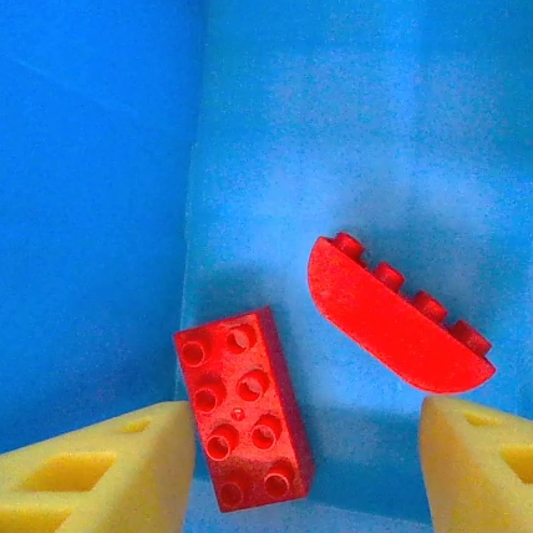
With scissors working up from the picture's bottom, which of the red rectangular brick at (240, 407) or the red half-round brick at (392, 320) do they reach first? the red rectangular brick
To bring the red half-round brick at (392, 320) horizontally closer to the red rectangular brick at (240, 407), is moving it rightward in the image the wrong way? yes
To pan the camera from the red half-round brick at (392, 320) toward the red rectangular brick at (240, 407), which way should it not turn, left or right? right
